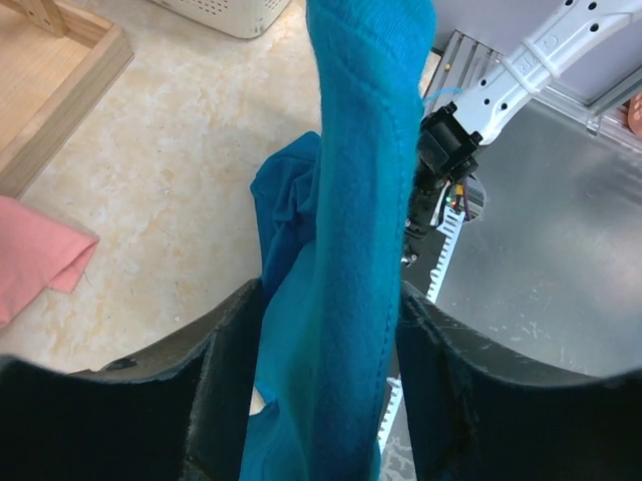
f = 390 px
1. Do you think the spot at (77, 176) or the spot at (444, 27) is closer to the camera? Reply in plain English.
The spot at (77, 176), it seems.
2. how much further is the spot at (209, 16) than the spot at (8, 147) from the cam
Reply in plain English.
136 mm farther.
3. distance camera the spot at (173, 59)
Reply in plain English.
Close to 595 mm.
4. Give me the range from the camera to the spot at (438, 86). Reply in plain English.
676 mm or so.
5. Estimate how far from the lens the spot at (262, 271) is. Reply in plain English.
The camera is 521 mm from the spot at (262, 271).
